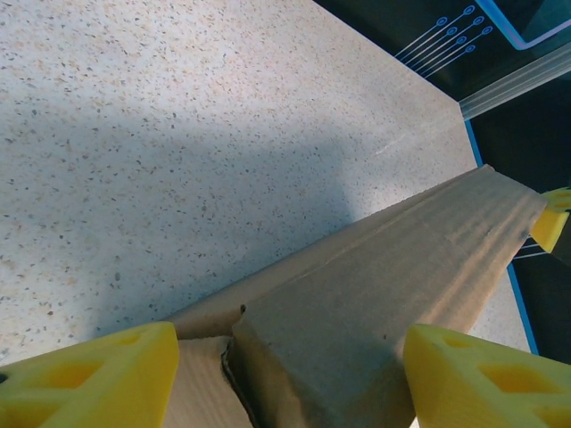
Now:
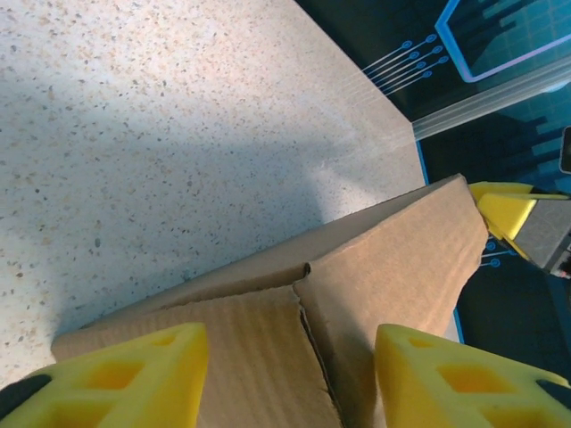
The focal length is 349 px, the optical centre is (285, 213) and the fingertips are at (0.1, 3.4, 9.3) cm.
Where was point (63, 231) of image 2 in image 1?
[86, 270]
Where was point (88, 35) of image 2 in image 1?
[99, 84]
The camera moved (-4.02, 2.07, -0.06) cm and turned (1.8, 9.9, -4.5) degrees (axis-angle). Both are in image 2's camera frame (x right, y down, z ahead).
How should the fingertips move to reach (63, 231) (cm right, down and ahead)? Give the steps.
In image 1: (86, 270)
Lens distortion: small
Corrected for the turn = (86, 270) rotated by (-1.8, -9.9, 4.5) degrees = (-10, 269)
Shift in x = -10 - 63 = -73 px
Pixels from centre = -10 - 285 = -295 px
Depth = (focal length · move right - pixels from centre · move ahead) / shift = (349 · (-4.02) - (-295) · (-0.06)) / (-73) = (-1402.98 - 17.7) / (-73) = -1420.68 / (-73) = 19.5 cm
Right of the camera ≈ -12.6 cm
Down from the camera ≈ 1.0 cm
From the fingertips = (right, down, depth) - fingertips = (-12.6, 1.0, 19.5) - (0.1, 3.4, 9.3) = (-12.7, -2.4, 10.2) cm
Between the fingers? no
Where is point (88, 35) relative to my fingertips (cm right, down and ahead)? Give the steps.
In image 1: (99, 84)
Lens distortion: small
Corrected for the turn = (99, 84) rotated by (-1.8, -9.9, 4.5) degrees = (28, 64)
Shift in x = 28 - 88 = -60 px
Pixels from centre = 28 - 285 = -257 px
Depth = (focal length · move right - pixels from centre · move ahead) / shift = (349 · (-4.02) - (-257) · (-0.06)) / (-60) = (-1402.98 - 15.42) / (-60) = -1418.4 / (-60) = 23.6 cm
Right of the camera ≈ -13.5 cm
Down from the camera ≈ -12.2 cm
From the fingertips = (right, down, depth) - fingertips = (-13.5, -12.2, 23.6) - (0.1, 3.4, 9.3) = (-13.6, -15.6, 14.3) cm
Between the fingers? no
